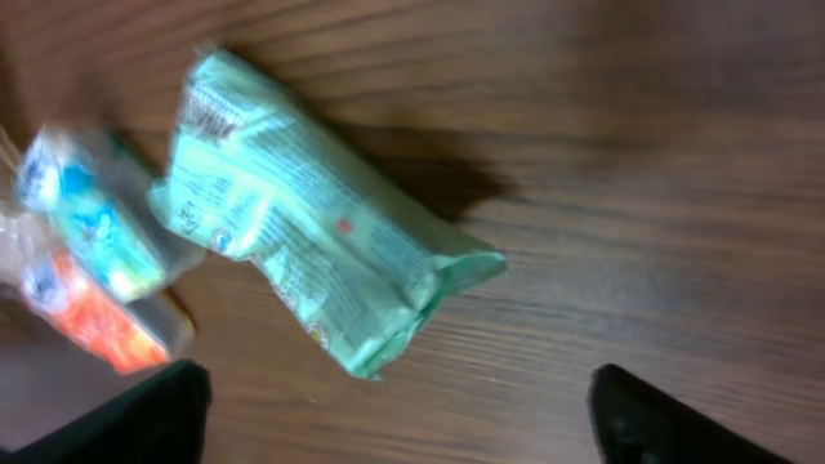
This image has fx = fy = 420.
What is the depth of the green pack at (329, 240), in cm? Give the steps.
True size ≈ 10.5 cm
Endpoints: (178, 124), (429, 316)
Size in pixels = sqrt((429 - 178)^2 + (316 - 124)^2) = 316 px
Distance from the camera = focal length * true size / size in pixels = 420 * 10.5 / 316 = 14.0 cm
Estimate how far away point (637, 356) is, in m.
0.15
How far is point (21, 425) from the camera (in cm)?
45.4
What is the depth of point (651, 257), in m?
0.13
